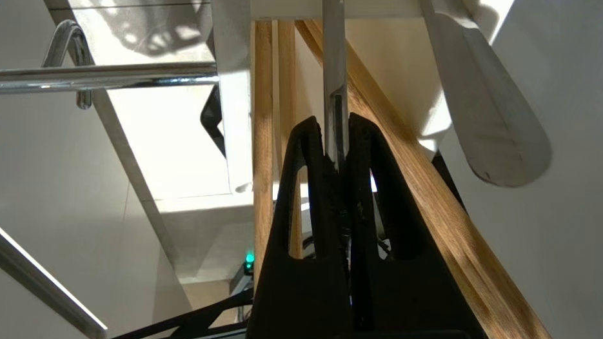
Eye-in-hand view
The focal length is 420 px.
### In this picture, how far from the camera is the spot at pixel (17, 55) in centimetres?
58.0 centimetres

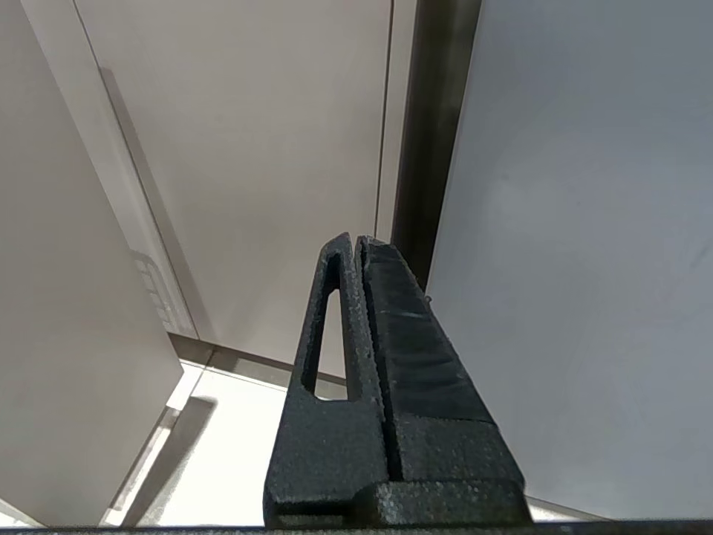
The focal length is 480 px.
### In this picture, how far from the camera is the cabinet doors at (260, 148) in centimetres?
50.5 centimetres

